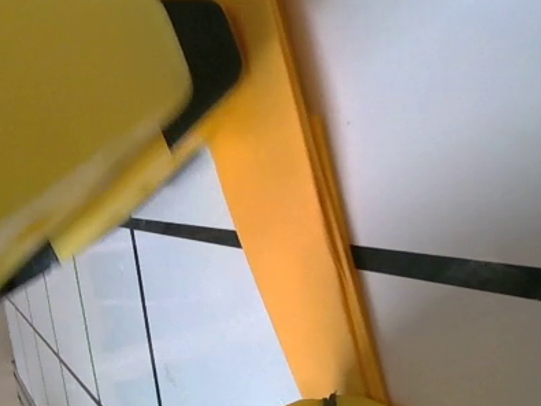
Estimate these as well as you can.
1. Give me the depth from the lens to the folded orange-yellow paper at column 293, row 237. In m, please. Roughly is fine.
approx. 0.10 metres
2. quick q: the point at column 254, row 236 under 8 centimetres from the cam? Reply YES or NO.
NO
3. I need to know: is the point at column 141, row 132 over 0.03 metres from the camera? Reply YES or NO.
YES
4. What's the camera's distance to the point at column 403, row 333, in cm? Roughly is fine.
approx. 8 centimetres
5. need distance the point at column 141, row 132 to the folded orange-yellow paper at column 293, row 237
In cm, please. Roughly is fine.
approx. 4 centimetres
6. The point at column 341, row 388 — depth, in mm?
approx. 93 millimetres
